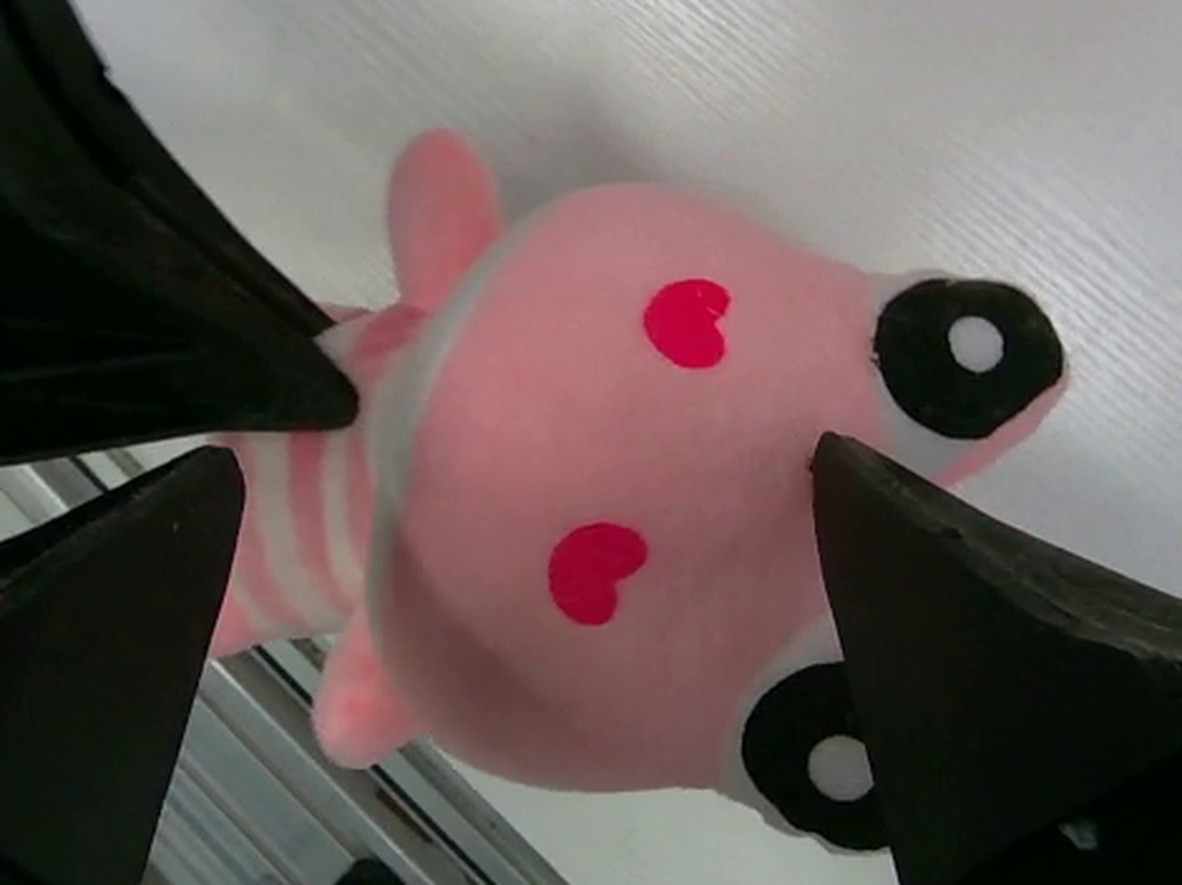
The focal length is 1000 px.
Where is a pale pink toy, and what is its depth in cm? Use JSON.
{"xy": [549, 541], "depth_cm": 15.8}
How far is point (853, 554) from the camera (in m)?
0.127
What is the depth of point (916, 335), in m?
0.165
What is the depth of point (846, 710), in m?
0.159
